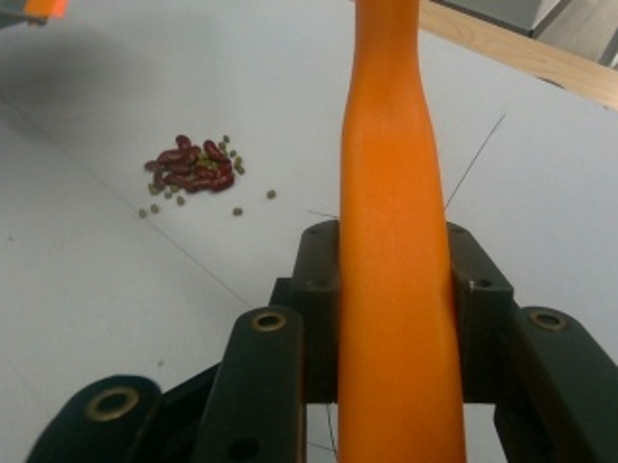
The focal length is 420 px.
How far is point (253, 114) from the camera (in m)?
0.307
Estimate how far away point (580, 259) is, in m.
0.238
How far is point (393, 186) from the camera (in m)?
0.094
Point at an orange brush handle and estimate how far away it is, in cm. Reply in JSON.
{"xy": [400, 386], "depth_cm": 7.3}
